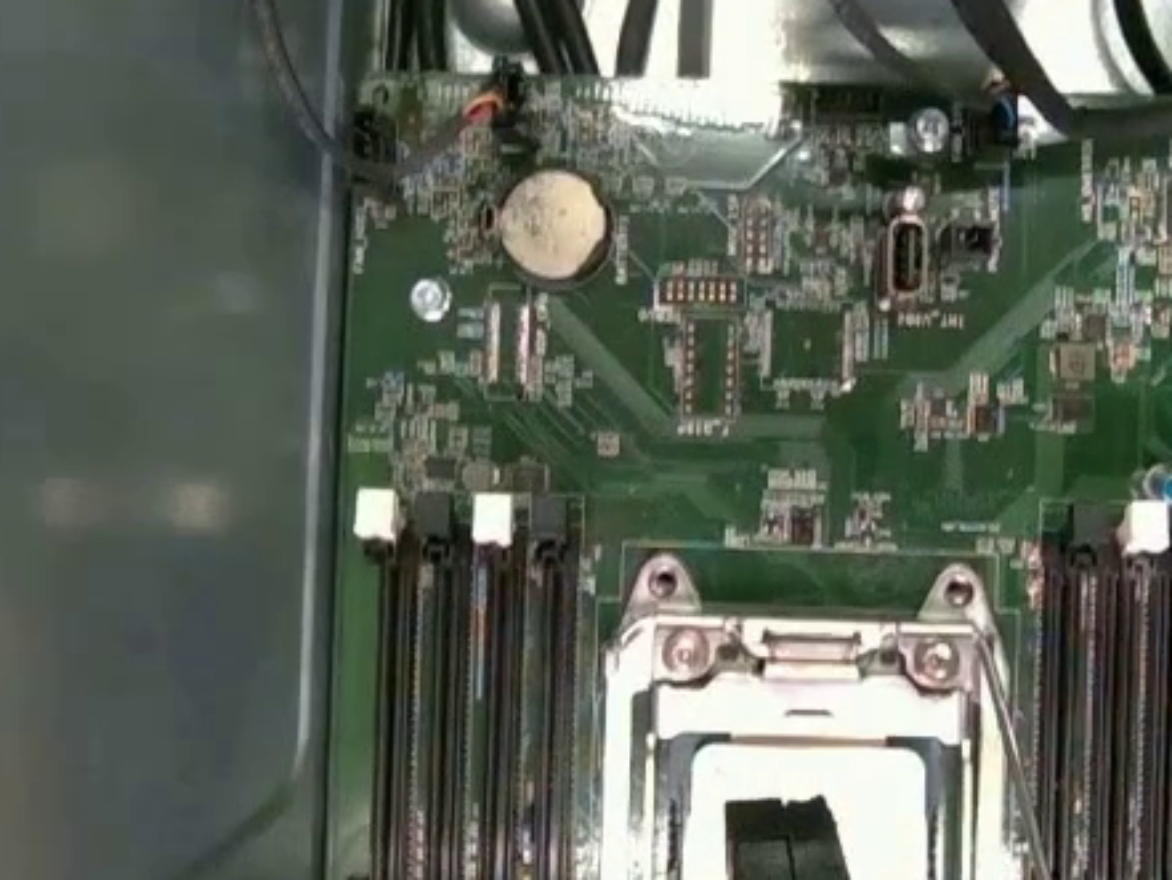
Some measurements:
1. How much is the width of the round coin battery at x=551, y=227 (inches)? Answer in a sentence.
The real width of the round coin battery at x=551, y=227 is roughly 0.8 inches.
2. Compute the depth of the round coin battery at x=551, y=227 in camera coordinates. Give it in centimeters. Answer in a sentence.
The round coin battery at x=551, y=227 sits 19.6 centimeters from the camera.
